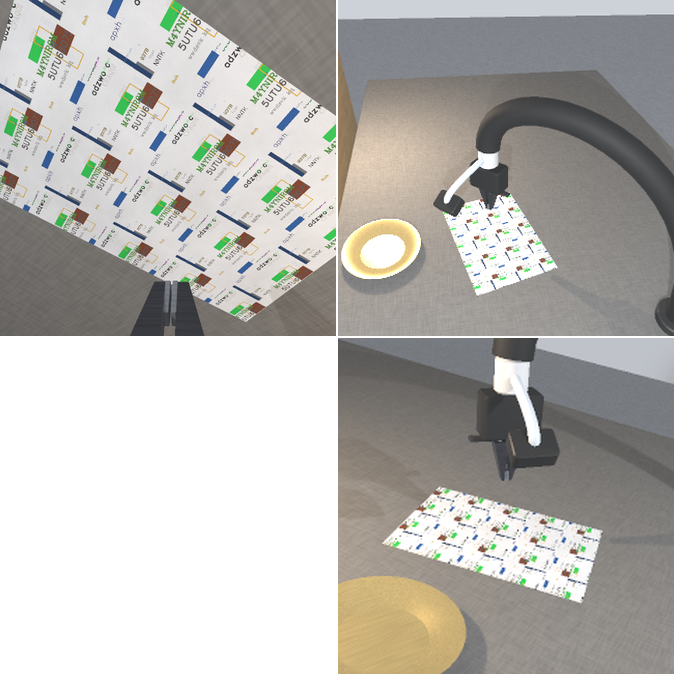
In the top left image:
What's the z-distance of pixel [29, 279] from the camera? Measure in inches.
It's about 12.8 in away.

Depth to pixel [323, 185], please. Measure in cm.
It's 21.9 cm away.

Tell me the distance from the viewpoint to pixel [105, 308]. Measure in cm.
About 33.3 cm from the camera.

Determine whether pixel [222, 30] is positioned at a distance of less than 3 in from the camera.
no

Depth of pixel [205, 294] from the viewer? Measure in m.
Looks like 0.299 m.

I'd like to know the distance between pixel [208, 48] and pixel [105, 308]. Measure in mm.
It comes to 285 mm.

